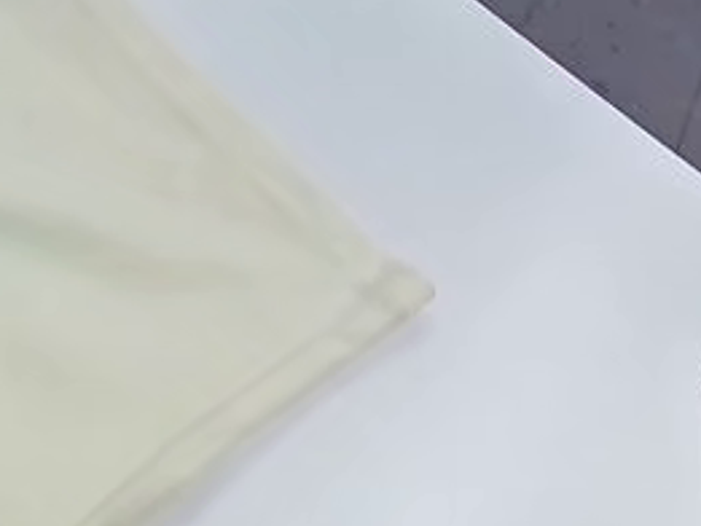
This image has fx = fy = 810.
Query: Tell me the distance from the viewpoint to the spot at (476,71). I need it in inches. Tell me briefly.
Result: Depth: 14.4 inches.
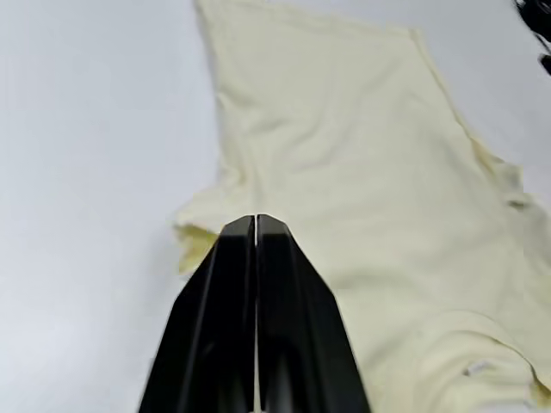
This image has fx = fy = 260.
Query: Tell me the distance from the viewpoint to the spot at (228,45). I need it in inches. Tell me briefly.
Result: Depth: 10.7 inches.
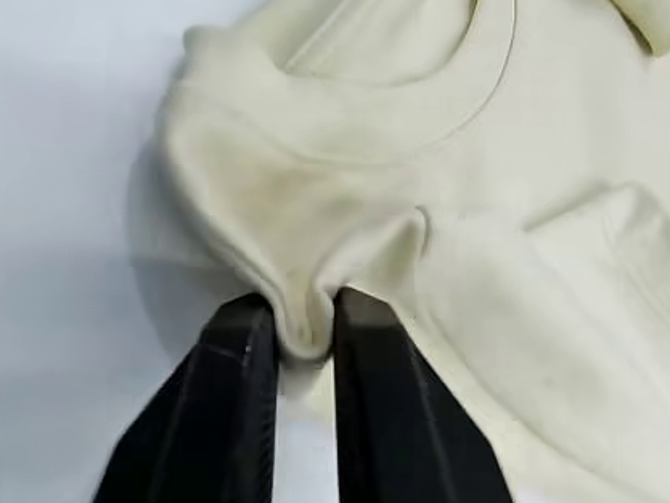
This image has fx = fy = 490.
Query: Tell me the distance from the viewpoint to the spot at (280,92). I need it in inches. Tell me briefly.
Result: Depth: 4.5 inches.
